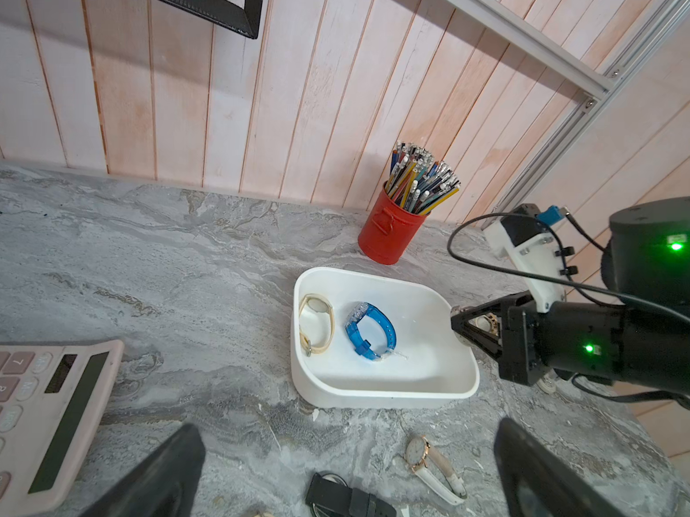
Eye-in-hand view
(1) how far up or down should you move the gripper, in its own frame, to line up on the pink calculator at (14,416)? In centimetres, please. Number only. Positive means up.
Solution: -10.8
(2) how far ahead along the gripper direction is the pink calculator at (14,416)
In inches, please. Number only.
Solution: 3.5
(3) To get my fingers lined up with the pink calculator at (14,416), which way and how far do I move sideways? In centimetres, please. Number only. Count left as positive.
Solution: 25.3
